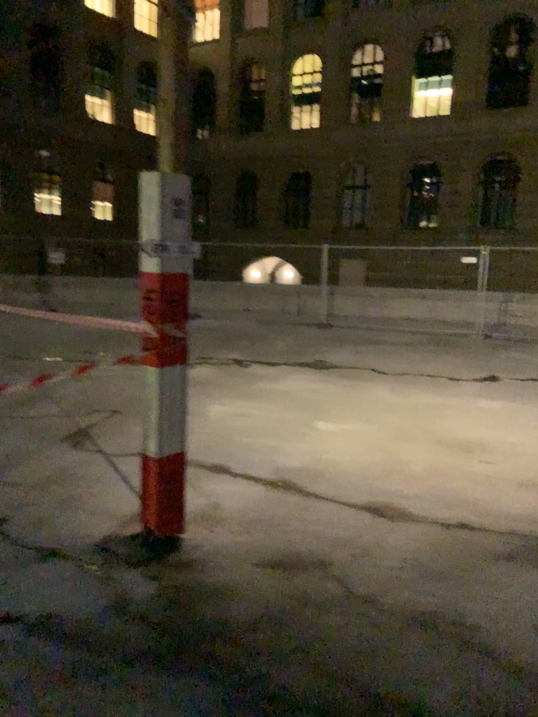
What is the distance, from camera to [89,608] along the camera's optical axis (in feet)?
8.93

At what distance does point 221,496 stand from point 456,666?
2062mm

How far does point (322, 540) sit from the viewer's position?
3.48 metres

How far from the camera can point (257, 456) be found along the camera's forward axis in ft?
16.0

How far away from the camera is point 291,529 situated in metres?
3.62

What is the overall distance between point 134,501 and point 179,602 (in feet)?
3.98

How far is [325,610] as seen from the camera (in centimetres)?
274

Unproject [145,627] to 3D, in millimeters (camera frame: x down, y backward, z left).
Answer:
(1194, -2590, 527)

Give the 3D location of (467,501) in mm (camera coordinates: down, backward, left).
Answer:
(1019, -4059, -1352)

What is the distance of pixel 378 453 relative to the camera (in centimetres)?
491

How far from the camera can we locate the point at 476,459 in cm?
475

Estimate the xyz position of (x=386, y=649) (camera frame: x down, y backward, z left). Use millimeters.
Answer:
(1224, -2455, -486)

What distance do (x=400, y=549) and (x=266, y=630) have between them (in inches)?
44.0

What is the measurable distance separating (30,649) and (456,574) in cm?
206

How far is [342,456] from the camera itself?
485cm

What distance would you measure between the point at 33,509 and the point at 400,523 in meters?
2.32

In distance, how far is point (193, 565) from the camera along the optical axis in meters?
3.13
